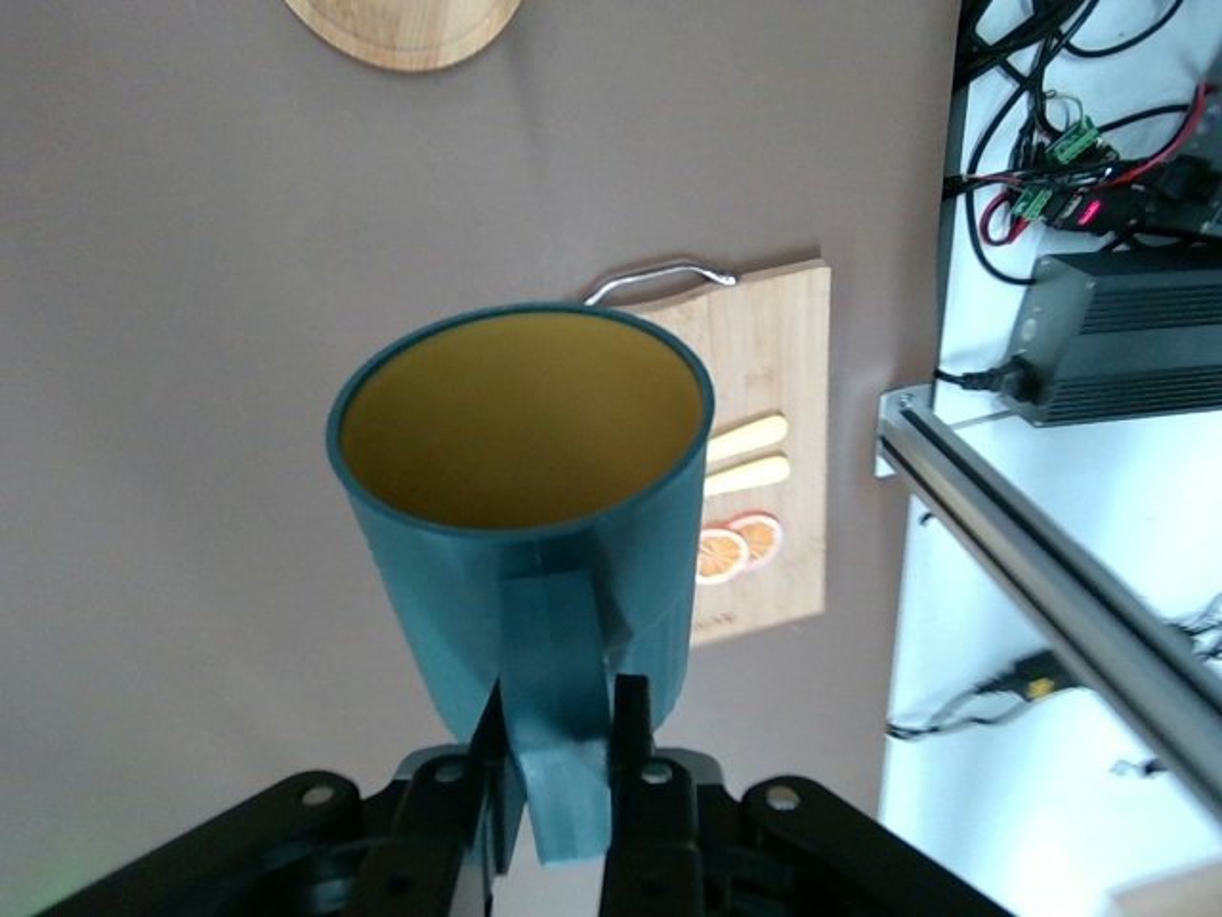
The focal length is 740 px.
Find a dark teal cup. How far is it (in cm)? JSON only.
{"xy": [516, 447], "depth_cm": 19.9}
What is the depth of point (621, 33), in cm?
40.0
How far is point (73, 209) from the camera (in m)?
0.391
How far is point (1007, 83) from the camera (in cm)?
46.5
